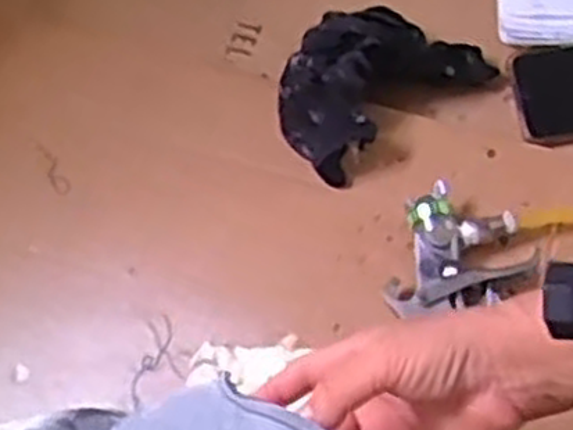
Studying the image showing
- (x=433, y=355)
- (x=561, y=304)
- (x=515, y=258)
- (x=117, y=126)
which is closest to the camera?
(x=561, y=304)

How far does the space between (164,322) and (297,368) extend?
0.522 feet

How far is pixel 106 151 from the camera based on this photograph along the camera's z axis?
74.6cm

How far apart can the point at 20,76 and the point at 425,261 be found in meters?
0.336

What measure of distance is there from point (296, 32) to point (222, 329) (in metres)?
0.246

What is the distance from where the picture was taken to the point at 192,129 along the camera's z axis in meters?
0.750

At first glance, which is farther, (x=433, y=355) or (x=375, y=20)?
(x=375, y=20)

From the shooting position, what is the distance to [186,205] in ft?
2.373

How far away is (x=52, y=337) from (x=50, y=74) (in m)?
0.203

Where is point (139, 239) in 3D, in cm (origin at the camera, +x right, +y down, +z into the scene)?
(-10.0, 1.6, 71.2)

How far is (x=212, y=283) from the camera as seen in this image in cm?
69.4

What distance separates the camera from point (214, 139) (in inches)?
29.35

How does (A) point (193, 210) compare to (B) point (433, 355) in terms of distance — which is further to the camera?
(A) point (193, 210)

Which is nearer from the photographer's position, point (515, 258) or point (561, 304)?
point (561, 304)

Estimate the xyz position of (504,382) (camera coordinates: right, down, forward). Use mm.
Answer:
(103, 79, 478)

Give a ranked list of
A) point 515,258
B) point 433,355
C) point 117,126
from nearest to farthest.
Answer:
point 433,355
point 515,258
point 117,126

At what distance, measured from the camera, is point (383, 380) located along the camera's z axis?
1.567 feet

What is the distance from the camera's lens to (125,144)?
2.454 ft

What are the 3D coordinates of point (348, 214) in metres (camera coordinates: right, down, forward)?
(0.043, 0.000, 0.700)

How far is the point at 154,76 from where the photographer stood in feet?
2.514

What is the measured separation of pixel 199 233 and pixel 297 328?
10.0 centimetres

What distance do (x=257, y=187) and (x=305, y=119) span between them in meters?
0.061

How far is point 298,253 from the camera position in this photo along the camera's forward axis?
69.7cm
